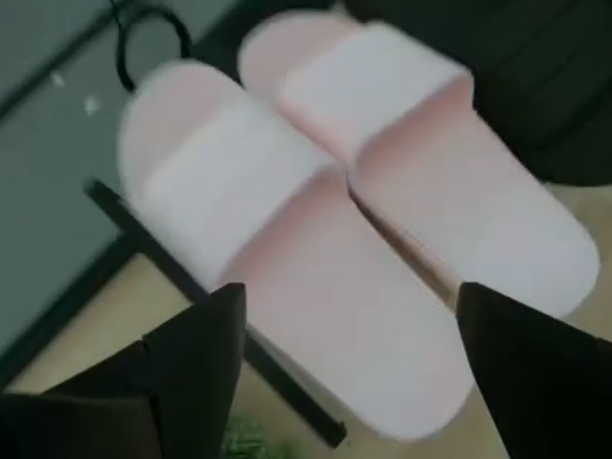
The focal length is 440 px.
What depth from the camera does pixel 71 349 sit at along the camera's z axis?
1.314ft

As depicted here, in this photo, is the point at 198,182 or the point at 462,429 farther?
the point at 462,429

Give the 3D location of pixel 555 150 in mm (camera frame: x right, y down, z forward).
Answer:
(146, -46, 254)

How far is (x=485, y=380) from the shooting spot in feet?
0.302

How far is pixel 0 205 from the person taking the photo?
1278mm

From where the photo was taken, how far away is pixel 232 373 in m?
0.093

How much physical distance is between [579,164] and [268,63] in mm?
191

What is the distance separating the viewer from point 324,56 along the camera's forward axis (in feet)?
0.790

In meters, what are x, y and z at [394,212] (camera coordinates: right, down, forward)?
(0.047, -0.009, 0.235)

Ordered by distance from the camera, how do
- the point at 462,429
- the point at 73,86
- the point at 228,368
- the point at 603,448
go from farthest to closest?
the point at 73,86 → the point at 462,429 → the point at 228,368 → the point at 603,448

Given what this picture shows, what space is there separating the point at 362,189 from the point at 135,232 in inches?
4.86

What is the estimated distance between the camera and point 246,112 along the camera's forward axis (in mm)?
230

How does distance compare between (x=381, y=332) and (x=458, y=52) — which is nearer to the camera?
(x=381, y=332)

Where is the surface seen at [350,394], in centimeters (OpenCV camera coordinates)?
(2.1, 7.9, 21.1)

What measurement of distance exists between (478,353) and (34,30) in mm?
1744

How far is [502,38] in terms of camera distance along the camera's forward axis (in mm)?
254

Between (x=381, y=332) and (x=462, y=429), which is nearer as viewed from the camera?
(x=381, y=332)

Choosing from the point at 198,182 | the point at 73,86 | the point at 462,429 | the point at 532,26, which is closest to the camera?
the point at 198,182

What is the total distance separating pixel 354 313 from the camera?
0.727ft

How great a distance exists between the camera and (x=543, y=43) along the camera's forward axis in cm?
24.8

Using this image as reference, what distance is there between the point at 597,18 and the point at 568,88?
0.152 ft

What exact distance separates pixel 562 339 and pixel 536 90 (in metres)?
0.219

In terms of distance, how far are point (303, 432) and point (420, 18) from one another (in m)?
0.328
